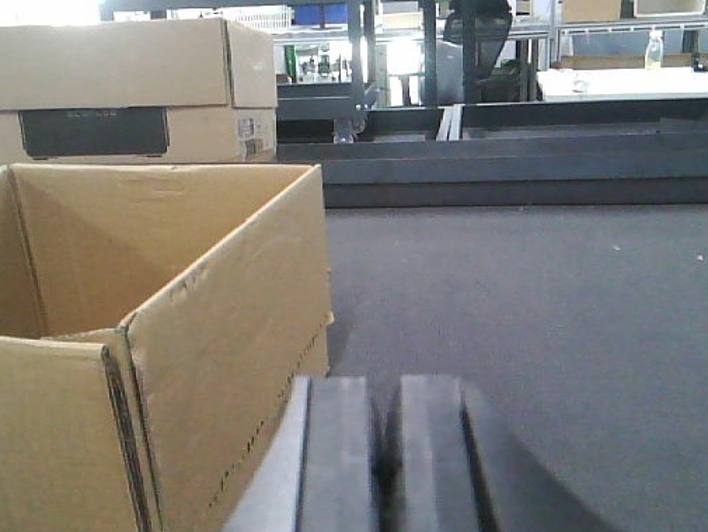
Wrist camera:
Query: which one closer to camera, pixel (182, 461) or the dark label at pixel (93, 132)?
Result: pixel (182, 461)
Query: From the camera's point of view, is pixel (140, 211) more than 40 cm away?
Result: Yes.
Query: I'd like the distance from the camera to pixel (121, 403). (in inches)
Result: 12.7
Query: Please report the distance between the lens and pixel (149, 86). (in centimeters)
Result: 106.4
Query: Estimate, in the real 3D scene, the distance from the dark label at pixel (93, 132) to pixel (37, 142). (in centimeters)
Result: 10.3
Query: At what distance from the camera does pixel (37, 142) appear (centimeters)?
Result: 115.0
